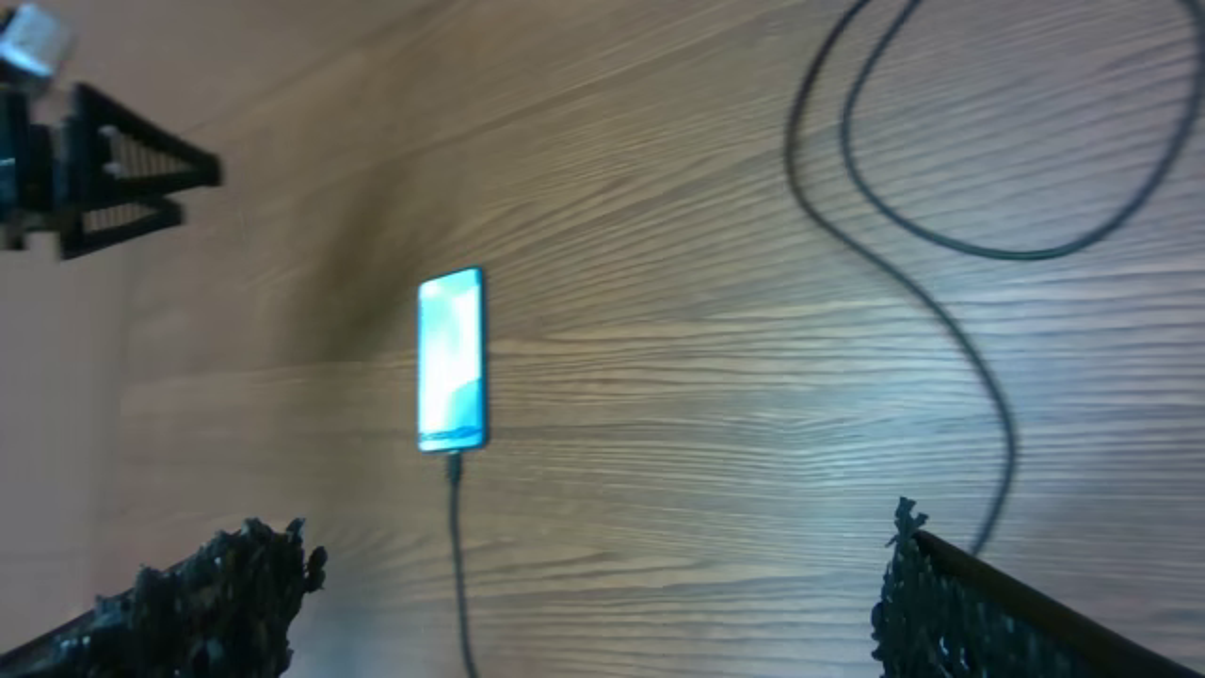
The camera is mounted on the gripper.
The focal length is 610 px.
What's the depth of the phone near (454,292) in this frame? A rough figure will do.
55 cm.

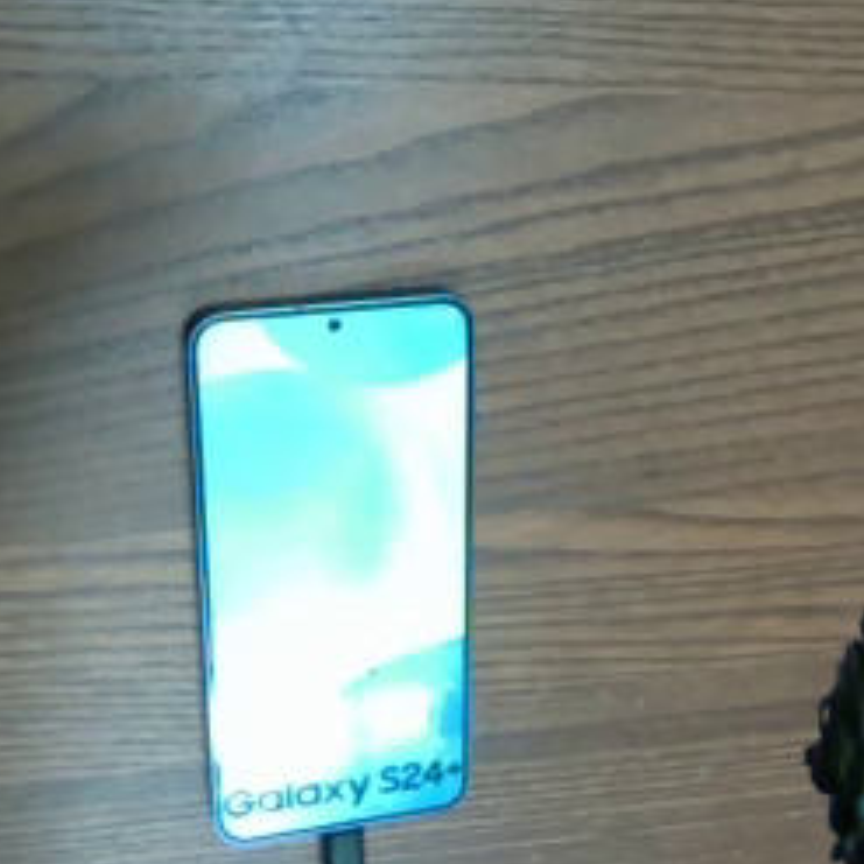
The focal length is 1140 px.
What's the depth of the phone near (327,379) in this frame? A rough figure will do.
29 cm.

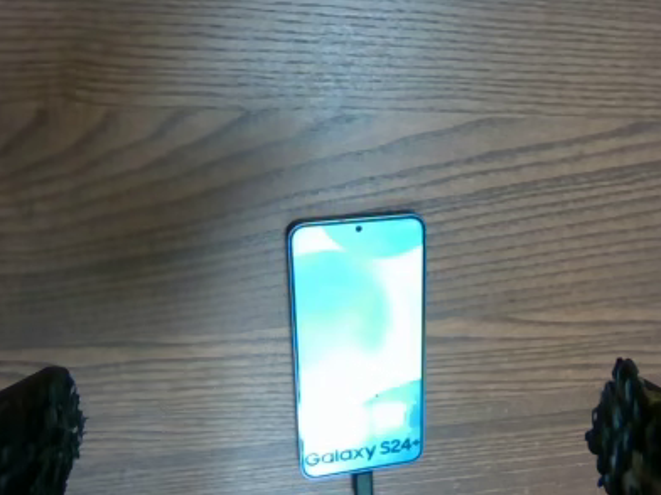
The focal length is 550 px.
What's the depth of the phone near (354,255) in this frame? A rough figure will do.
29 cm.

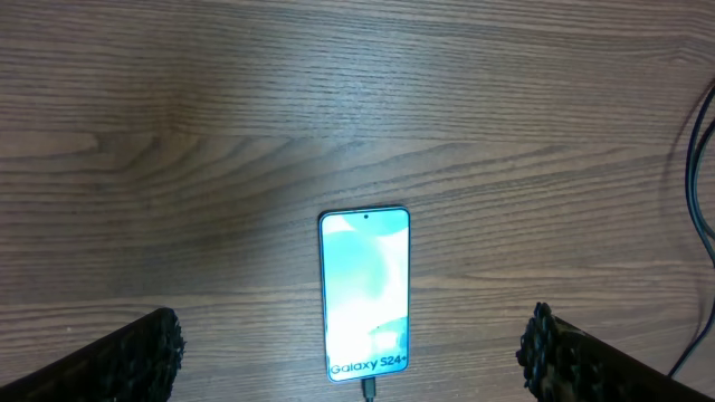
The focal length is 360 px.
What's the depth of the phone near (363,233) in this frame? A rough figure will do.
29 cm.

